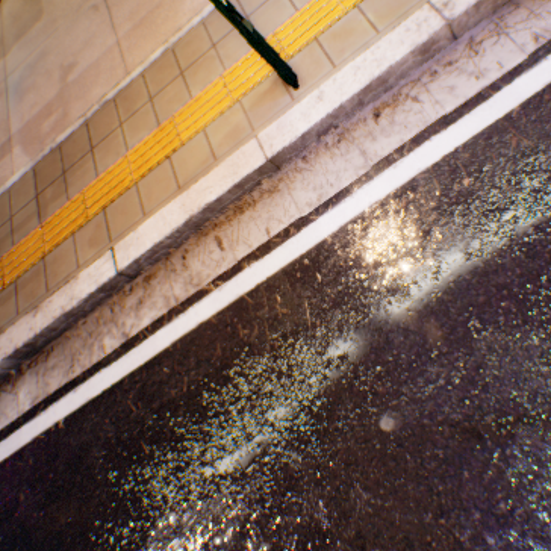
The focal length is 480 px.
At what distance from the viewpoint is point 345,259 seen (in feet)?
9.38

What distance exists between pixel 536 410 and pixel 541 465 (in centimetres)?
22

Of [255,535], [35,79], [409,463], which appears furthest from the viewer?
[35,79]

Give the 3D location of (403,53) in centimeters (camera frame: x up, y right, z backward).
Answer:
(134, 77, -270)

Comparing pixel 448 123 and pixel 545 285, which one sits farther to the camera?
pixel 448 123

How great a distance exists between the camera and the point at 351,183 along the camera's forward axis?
295cm

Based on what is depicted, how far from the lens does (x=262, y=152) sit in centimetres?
313

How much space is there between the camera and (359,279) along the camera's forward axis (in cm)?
278

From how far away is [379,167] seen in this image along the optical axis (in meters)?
2.87

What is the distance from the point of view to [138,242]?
3.57 m

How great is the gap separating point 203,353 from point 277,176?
4.12 feet

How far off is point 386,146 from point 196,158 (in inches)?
54.8

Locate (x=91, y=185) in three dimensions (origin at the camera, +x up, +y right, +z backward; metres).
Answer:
(0.76, -1.47, -4.04)

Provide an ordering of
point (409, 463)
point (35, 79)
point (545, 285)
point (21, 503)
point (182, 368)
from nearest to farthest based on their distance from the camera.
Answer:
point (545, 285) < point (409, 463) < point (182, 368) < point (21, 503) < point (35, 79)

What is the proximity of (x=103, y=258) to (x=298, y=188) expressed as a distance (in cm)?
159

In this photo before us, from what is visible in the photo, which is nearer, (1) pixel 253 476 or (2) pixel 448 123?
(2) pixel 448 123

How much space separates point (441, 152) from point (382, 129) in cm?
43

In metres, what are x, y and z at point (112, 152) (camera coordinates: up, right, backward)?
(1.04, -1.32, -4.03)

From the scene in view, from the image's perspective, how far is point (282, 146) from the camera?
3.05 metres

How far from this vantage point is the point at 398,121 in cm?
284

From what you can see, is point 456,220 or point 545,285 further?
point 456,220

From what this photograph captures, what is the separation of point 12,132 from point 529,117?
15.8ft

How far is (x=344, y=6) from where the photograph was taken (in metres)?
3.04
